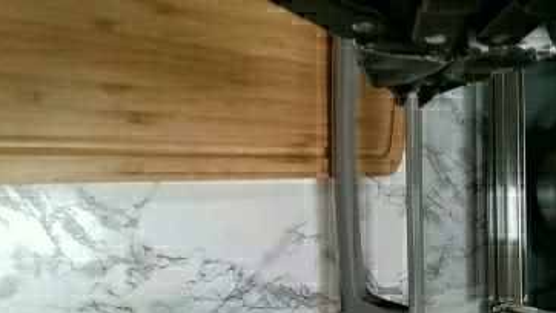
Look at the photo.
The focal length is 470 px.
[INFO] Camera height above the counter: 298 millimeters
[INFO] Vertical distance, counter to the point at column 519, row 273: 49 millimeters
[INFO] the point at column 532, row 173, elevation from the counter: 54 millimeters
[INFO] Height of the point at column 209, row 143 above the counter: 18 millimeters
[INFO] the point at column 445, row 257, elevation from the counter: 0 millimeters
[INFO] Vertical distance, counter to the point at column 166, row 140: 17 millimeters
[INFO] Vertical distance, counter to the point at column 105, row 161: 15 millimeters
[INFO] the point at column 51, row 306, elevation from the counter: 0 millimeters
